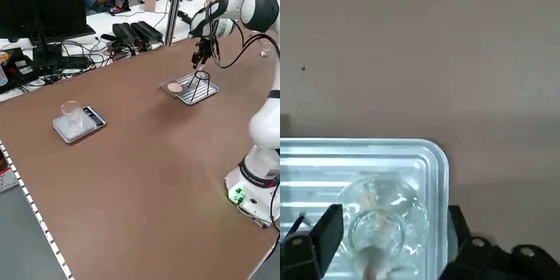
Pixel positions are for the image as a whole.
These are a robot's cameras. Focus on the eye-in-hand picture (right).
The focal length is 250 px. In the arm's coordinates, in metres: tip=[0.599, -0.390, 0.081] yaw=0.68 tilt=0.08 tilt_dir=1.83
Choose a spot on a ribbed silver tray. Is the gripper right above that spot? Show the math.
Ribbed silver tray: at (430, 168)
Where the gripper would land: (398, 183)
Error right in the image ~ 0.029 m
Error up in the image ~ 0.014 m
Image right, in the arm's axes = (cos(yaw), sin(yaw)) = (cos(0.68), sin(0.68)) = (0.778, 0.629)
Image up, in the arm's axes = (-sin(yaw), cos(yaw)) = (-0.629, 0.778)
Move = error right * image right + error up * image up = 0.029 * (0.778, 0.629) + 0.014 * (-0.629, 0.778) = (0.014, 0.029) m
New position = tip + move = (0.599, -0.390) + (0.014, 0.029) = (0.613, -0.361) m
Length of the move = sqrt(0.014**2 + 0.029**2) = 0.032 m
Lined up (within 0.02 m)? 0.032 >= 0.02, so no
